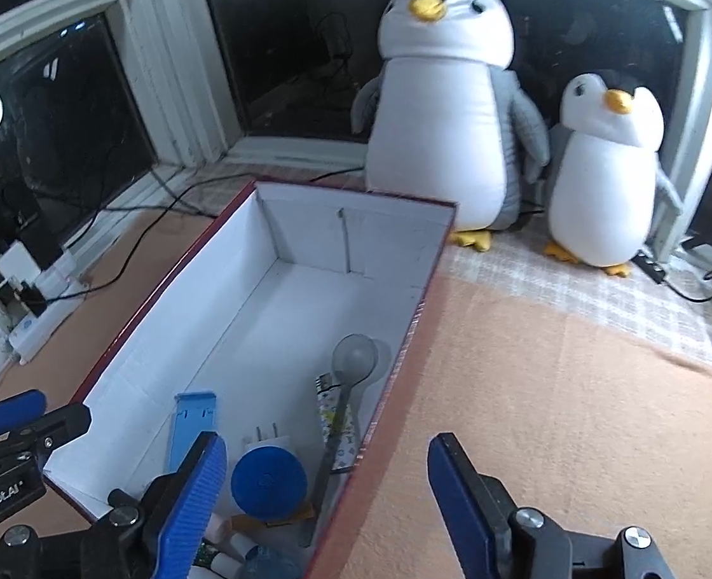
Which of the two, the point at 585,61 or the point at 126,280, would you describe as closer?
the point at 585,61

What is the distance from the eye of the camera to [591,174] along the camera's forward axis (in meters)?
0.321

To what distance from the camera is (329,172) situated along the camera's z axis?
21.90 inches

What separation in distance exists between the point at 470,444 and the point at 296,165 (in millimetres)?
471

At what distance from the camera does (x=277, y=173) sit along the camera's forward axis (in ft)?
1.874

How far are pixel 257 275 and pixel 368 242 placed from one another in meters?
0.119

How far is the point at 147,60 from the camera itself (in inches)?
18.68

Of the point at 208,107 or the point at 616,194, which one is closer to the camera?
the point at 616,194

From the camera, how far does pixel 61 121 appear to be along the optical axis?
41.4 centimetres

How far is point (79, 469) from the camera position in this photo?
0.672 ft

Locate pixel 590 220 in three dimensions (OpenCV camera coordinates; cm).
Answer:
(23.6, -7.5, 34.1)

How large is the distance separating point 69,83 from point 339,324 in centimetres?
52.7

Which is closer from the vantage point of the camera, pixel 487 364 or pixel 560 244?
pixel 487 364

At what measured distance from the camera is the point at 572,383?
29.2 cm

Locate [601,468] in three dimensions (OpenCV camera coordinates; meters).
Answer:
(0.195, 0.130, 0.237)

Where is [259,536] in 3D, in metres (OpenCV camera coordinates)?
(-0.064, 0.166, 0.223)

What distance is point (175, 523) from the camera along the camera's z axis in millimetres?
65

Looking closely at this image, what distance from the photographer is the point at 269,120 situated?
0.611 m

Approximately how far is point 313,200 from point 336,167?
0.762ft

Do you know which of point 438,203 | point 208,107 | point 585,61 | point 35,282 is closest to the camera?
point 438,203

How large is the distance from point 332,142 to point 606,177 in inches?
15.56

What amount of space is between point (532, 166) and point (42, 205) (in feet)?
2.092

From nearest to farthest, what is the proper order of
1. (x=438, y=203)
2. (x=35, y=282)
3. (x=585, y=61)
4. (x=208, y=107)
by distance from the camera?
(x=438, y=203)
(x=585, y=61)
(x=35, y=282)
(x=208, y=107)
